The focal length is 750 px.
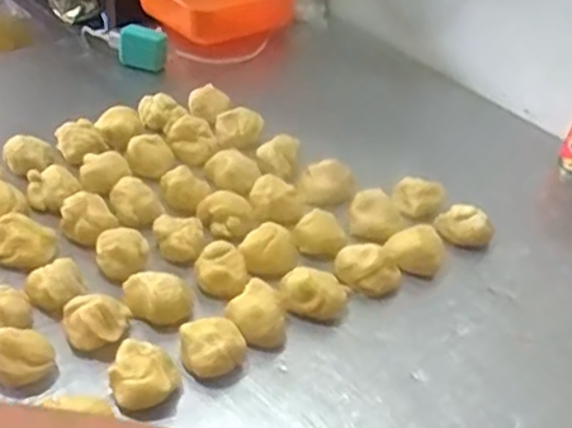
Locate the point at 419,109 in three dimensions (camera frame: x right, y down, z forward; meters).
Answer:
(0.144, -0.113, 0.822)

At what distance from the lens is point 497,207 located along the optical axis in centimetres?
68.2

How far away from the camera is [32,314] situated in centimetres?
49.5

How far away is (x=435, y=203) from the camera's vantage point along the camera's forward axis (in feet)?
2.095

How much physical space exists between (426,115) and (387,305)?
32.3 centimetres

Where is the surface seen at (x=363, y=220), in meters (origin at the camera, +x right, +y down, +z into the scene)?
(0.062, 0.006, 0.607)

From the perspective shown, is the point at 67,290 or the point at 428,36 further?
the point at 428,36

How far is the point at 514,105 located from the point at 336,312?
0.397m

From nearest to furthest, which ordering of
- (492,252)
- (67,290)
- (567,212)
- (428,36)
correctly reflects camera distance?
1. (67,290)
2. (492,252)
3. (567,212)
4. (428,36)

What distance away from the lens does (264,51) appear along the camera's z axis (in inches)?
34.70

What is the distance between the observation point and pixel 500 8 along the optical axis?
79.3 centimetres

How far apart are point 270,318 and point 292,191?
0.148 metres

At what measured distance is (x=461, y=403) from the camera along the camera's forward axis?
0.483m

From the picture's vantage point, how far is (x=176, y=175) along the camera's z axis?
59.5 centimetres

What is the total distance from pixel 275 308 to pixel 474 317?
6.03 inches

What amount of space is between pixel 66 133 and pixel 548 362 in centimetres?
42.1

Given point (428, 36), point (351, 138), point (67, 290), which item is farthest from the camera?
point (428, 36)

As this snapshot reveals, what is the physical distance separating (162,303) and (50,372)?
85mm

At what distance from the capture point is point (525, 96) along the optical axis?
0.798 metres

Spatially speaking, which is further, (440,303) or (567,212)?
(567,212)

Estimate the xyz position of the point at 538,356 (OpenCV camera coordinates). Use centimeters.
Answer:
(17.2, 9.8, 51.8)

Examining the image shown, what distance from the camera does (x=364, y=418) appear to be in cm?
46.4

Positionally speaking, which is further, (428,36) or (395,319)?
(428,36)
